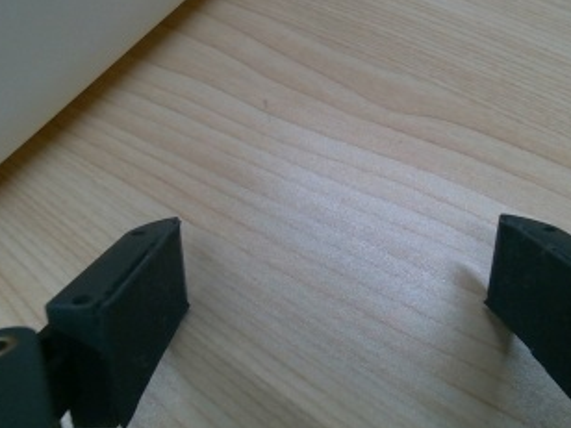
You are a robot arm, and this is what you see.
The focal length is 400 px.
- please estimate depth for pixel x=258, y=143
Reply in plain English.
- From the lens, pixel x=258, y=143 is about 13.3 centimeters away.
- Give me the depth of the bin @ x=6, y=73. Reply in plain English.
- The bin @ x=6, y=73 is at a depth of 11.6 centimeters.
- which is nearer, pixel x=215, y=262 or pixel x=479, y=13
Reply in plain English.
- Between pixel x=215, y=262 and pixel x=479, y=13, the one closer to the camera is pixel x=215, y=262.
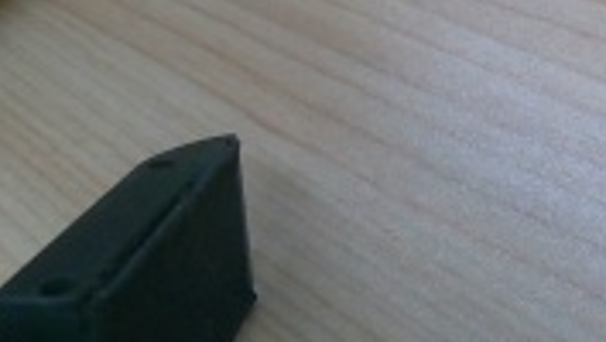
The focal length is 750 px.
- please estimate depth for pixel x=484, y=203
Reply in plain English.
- From the lens, pixel x=484, y=203 is about 11.1 centimeters away.
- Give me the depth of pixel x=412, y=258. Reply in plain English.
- Pixel x=412, y=258 is at a depth of 10.9 centimeters.
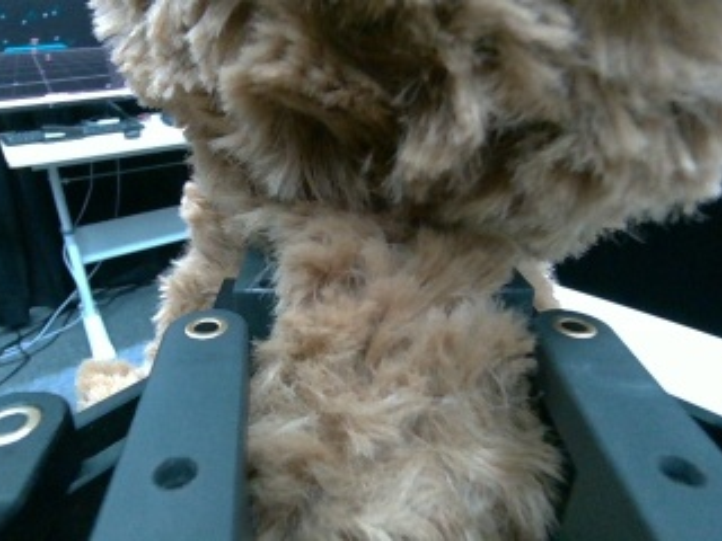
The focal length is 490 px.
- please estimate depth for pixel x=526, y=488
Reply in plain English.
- From the lens, pixel x=526, y=488 is about 6.8 centimeters away.
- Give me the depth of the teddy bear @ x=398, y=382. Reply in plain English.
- The teddy bear @ x=398, y=382 is at a depth of 7.3 centimeters.
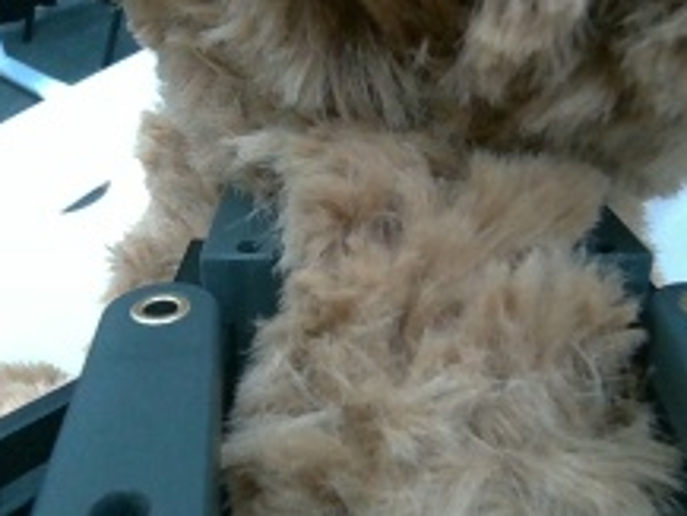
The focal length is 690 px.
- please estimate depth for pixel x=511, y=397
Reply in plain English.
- From the lens, pixel x=511, y=397 is about 7.2 centimeters away.
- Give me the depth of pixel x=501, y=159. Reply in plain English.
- Pixel x=501, y=159 is at a depth of 8.0 centimeters.
